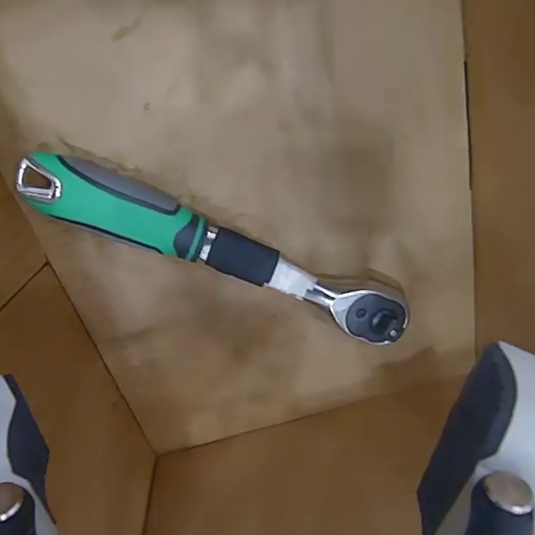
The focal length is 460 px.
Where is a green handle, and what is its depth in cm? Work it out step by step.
Position in the image: (118, 209)
Endpoints: (18, 171), (205, 234)
Apparent span = √((205 − 18)² + (234 − 171)²) = 197 px
Real span ≈ 8.5 cm
Distance from the camera = focal length × real span / apparent span = 460 × 8.5 / 197 = 19.8 cm
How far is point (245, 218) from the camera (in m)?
0.232
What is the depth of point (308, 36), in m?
0.193
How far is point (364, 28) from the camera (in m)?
0.192
